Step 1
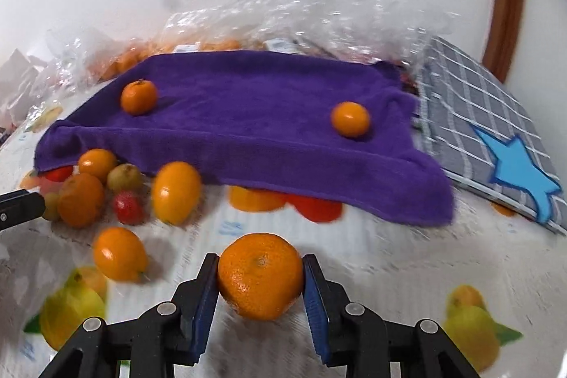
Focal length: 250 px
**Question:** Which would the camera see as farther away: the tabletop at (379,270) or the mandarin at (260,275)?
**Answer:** The tabletop

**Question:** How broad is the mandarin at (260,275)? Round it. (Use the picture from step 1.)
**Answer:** Approx. 4 cm

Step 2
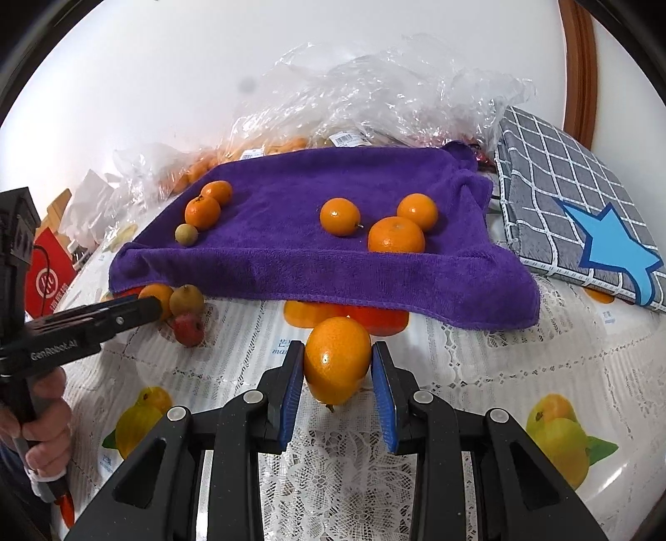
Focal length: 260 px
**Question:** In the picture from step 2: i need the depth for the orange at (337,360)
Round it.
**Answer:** Approx. 10 cm

